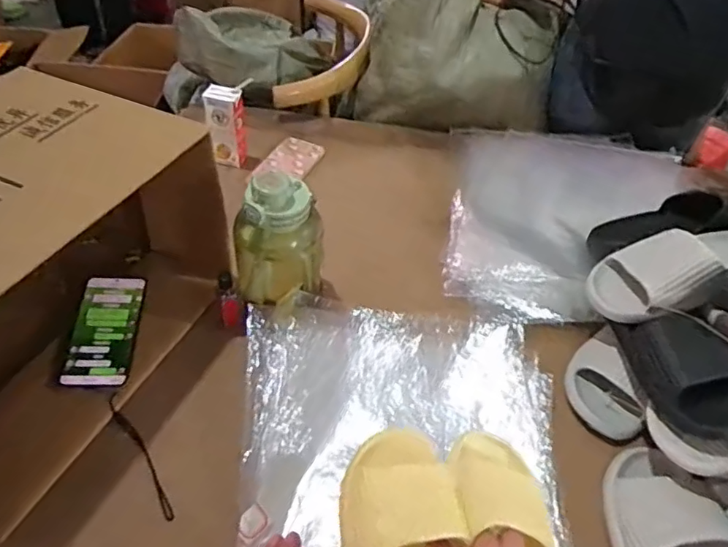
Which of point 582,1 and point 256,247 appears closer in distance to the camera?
point 256,247

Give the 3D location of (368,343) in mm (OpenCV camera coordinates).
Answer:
(5, 87, 690)

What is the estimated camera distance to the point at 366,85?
1126 millimetres

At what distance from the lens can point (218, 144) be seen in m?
0.926

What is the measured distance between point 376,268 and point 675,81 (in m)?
0.668

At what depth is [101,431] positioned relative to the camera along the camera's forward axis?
61.6 centimetres

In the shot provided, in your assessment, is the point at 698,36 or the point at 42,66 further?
the point at 42,66

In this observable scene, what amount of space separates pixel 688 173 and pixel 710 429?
1.902ft

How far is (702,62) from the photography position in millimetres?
1005

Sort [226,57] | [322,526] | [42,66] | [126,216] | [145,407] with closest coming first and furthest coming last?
[322,526] → [145,407] → [126,216] → [226,57] → [42,66]

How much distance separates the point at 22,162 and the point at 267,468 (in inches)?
16.53

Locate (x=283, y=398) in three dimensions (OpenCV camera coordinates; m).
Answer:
(-0.090, 0.141, 0.627)

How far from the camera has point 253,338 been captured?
64.4 cm

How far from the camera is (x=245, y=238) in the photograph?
66.6cm

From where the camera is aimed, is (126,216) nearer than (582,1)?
Yes

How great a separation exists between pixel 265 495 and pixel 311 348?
0.173 metres

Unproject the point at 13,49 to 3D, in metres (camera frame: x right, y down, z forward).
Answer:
(-1.216, -0.777, 1.926)

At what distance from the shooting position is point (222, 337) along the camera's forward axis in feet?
2.350

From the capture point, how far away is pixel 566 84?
111.4 centimetres

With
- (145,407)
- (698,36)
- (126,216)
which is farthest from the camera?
(698,36)

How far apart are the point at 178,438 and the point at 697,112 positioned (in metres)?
1.049

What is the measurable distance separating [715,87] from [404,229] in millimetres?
659

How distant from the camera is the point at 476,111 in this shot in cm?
107.7
